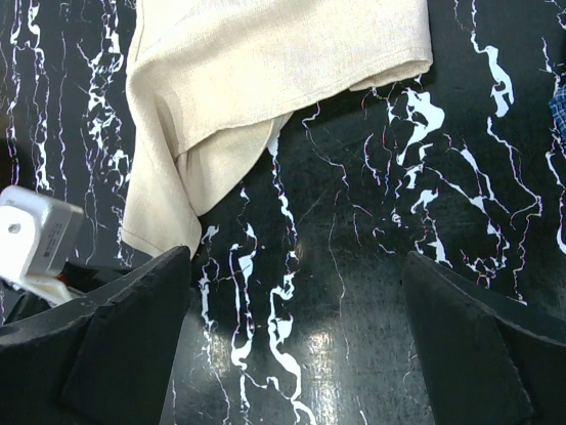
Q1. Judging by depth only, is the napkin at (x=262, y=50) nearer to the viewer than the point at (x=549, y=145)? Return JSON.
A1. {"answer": false}

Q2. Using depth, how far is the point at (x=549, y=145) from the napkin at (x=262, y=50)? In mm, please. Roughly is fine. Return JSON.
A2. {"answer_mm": 230}

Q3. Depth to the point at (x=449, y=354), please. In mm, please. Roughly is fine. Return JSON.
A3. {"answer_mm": 101}

